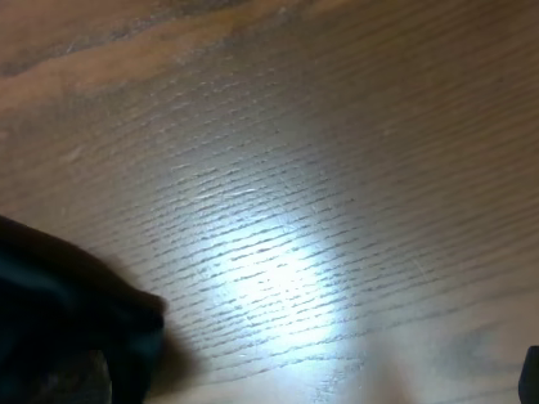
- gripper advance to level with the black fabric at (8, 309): 9.7 cm.
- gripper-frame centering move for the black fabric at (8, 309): Left: 15.1 cm / down: 5.0 cm.
